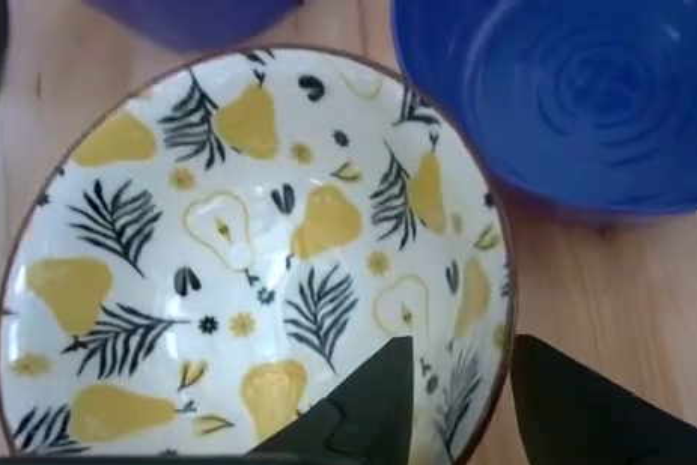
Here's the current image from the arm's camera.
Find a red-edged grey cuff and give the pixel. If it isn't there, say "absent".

absent

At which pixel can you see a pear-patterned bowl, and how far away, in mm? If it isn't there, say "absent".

[238, 271], 147 millimetres

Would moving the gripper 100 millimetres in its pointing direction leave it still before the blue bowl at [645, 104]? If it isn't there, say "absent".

No

